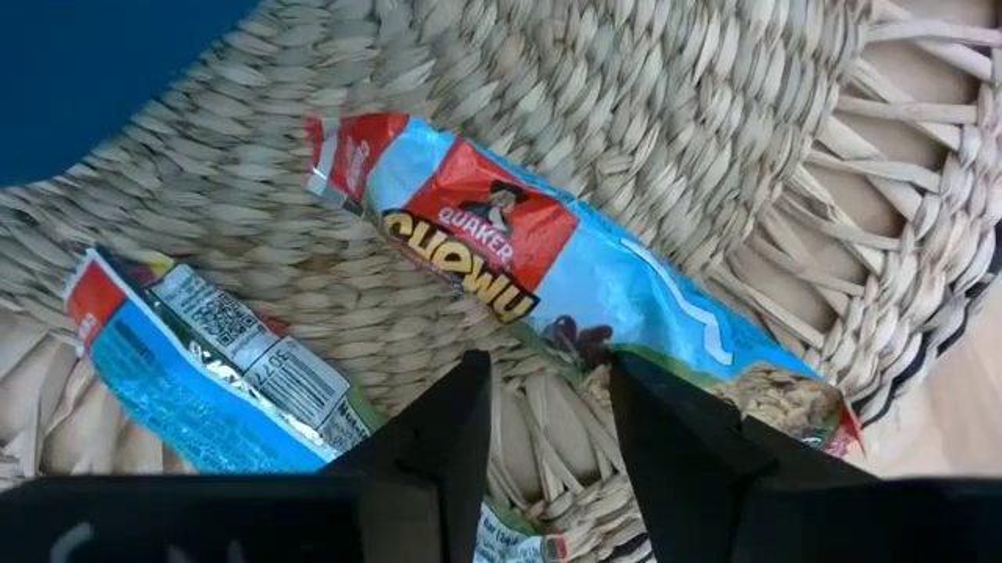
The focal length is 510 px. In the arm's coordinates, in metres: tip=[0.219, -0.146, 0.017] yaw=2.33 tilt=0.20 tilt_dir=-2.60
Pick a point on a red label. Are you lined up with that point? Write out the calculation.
Red label: at (96, 302)
Going straight down, the gripper lands at: (552, 369)
Error right in the image ≈ -0.097 m
Error up in the image ≈ 0.014 m
Image right, in the arm's axes = (cos(yaw), sin(yaw)) = (cos(2.33), sin(2.33)) = (-0.688, 0.725)
Image up, in the arm's axes = (-sin(yaw), cos(yaw)) = (-0.725, -0.688)
Move = error right × image right + error up × image up = -0.097 × (-0.688, 0.725) + 0.014 × (-0.725, -0.688) = (0.057, -0.080) m
New position = tip + move = (0.219, -0.146) + (0.057, -0.080) = (0.276, -0.226) m
Distance to move = √(0.057² + (-0.080)²) = 0.098 m
Lined up (within 0.02 m)? 0.098 ≥ 0.02, so no
